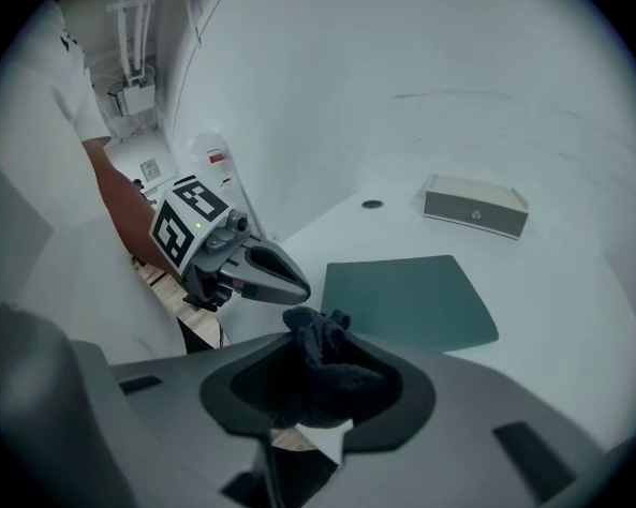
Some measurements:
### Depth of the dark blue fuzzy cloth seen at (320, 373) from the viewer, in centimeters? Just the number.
7.6

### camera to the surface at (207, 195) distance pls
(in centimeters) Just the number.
16.4

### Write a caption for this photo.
A gripper grasps a dark cloth beside a white table while a second gripper waits nearby.

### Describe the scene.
A gripper holds a dark, fuzzy cloth over a white work surface with a flat green mat and a small box on it. To the left, a person in white has an arm beside a second gripper that carries black and white square markers. The walls around are plain and white.

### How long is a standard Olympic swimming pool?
A standard Olympic swimming pool is 50 metres long.

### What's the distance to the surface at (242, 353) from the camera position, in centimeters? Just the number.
6.8

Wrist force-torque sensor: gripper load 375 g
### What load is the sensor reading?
375 g

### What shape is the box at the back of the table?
It is a low, rectangular box.

